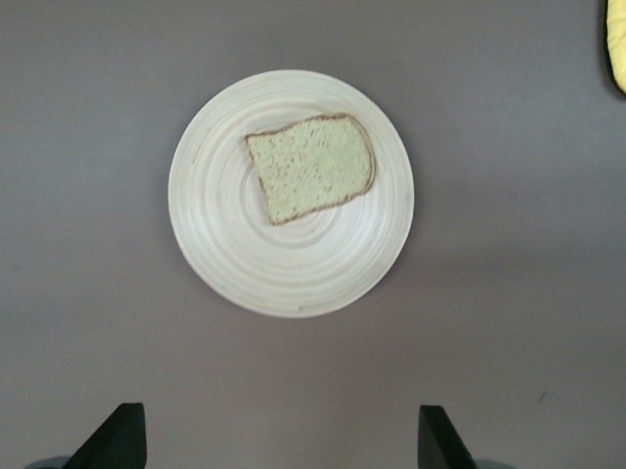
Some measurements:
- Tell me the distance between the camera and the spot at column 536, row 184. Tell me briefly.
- Around 612 mm.
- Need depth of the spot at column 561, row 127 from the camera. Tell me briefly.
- Roughly 601 mm from the viewpoint.
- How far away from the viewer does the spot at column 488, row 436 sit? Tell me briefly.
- About 661 mm from the camera.
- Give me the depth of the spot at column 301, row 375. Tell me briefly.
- 648 mm from the camera.
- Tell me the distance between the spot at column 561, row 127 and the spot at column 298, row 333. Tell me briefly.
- Just about 440 mm.
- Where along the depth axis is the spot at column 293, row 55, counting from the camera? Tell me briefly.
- About 593 mm from the camera.
